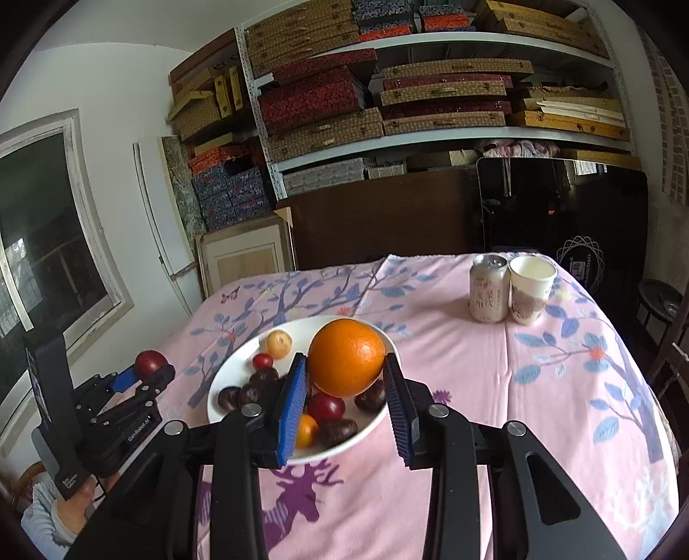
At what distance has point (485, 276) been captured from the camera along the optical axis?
0.33 meters

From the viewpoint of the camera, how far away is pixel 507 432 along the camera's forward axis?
0.06 meters

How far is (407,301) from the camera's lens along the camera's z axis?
0.46 m

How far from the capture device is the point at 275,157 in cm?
111.4

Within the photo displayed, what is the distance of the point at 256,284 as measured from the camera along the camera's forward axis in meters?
0.67

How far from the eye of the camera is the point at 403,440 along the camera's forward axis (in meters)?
0.07

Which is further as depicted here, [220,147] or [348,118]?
[220,147]

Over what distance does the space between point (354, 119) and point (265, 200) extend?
0.64m

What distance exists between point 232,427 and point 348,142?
1.16m

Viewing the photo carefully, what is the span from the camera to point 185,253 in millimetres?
1374

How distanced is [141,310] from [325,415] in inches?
53.01

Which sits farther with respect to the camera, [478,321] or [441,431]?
[478,321]

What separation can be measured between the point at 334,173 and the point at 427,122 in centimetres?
48.2

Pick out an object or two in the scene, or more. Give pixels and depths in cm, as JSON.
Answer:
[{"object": "can", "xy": [488, 288], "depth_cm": 33.5}, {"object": "table", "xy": [538, 388], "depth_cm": 23.2}]

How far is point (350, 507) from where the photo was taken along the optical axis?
0.19 meters

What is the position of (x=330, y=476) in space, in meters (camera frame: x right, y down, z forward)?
(-0.016, 0.183, 0.221)

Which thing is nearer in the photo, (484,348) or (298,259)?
(484,348)

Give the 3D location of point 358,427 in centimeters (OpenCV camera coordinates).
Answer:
(1.3, 13.6, 24.6)
